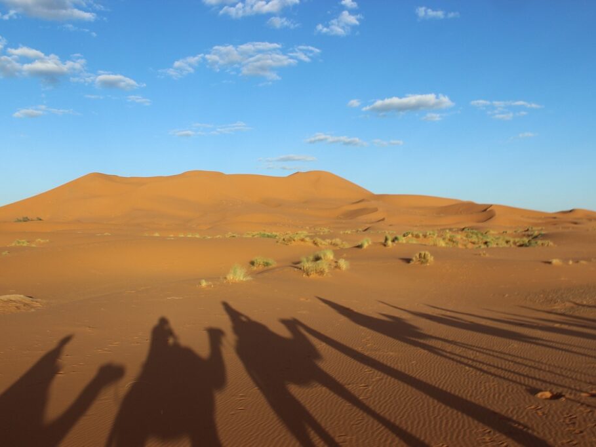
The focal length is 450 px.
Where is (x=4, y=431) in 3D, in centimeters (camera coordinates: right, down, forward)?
(-273, 194, 416)

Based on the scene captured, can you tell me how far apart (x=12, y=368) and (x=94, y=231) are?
39.9 metres

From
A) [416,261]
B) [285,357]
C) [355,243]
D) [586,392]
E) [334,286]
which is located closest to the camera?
[586,392]

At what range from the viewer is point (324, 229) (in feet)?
162

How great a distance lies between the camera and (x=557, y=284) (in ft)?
45.9

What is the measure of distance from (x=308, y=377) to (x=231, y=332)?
2.74 m

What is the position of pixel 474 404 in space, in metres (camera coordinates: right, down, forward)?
(1.85, 1.90, 4.73)

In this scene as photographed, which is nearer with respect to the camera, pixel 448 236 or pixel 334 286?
pixel 334 286

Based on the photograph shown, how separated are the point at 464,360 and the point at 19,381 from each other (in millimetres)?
5784

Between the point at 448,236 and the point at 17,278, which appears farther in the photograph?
the point at 448,236

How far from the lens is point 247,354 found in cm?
677

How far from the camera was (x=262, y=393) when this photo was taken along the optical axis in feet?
16.9

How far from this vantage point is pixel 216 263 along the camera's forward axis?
2111 cm

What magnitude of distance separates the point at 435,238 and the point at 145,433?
28.5 metres

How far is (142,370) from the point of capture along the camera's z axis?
5915 millimetres

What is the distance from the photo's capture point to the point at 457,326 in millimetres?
9012

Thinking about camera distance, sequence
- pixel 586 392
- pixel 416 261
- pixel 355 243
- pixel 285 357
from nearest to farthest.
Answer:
pixel 586 392, pixel 285 357, pixel 416 261, pixel 355 243

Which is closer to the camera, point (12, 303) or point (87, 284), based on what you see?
point (12, 303)

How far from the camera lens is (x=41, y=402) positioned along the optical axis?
15.7 ft

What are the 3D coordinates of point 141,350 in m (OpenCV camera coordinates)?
(-2.39, 1.95, 6.85)

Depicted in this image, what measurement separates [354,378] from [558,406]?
2.22 metres

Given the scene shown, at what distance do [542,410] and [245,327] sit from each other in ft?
17.5

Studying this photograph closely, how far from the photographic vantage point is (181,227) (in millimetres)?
50887
